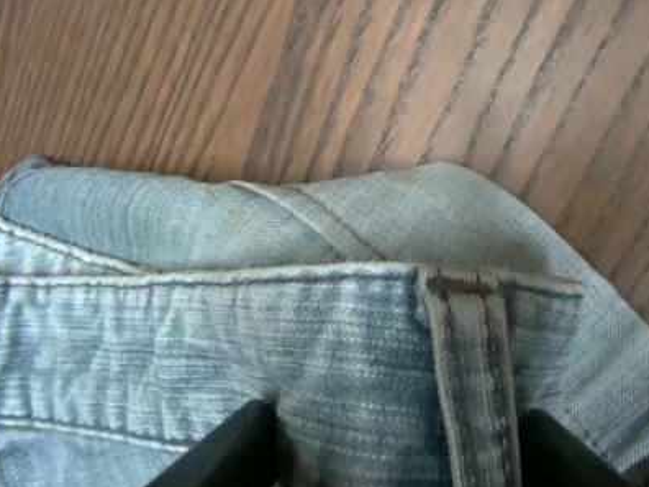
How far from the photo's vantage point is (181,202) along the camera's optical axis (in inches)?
5.21

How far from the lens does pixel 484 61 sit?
0.119 metres

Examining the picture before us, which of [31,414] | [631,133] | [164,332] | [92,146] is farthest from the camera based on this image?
[92,146]

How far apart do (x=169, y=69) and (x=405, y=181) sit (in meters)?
0.078

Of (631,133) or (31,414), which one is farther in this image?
(31,414)

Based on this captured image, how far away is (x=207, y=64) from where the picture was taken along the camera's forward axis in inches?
5.91

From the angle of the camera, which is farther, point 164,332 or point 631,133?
point 164,332

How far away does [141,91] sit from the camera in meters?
0.161

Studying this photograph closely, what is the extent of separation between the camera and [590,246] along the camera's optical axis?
0.373 ft

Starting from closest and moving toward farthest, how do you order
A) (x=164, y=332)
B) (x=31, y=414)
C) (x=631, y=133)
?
(x=631, y=133) → (x=164, y=332) → (x=31, y=414)

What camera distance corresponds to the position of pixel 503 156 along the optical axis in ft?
0.392

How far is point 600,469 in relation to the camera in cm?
6.5

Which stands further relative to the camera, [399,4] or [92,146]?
[92,146]

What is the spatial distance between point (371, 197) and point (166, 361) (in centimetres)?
6.1

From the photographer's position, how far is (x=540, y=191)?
0.117 metres

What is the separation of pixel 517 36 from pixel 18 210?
0.138m

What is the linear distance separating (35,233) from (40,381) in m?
0.038

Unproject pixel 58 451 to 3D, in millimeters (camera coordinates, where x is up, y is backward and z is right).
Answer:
(-54, -148, -68)

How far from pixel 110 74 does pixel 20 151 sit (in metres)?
0.044

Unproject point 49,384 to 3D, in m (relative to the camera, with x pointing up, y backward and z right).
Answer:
(-0.036, -0.146, -0.069)

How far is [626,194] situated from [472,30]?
0.168 ft

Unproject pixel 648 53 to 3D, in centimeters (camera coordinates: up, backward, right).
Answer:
(4.0, -10.4, 6.8)

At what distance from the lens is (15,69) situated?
0.591 ft
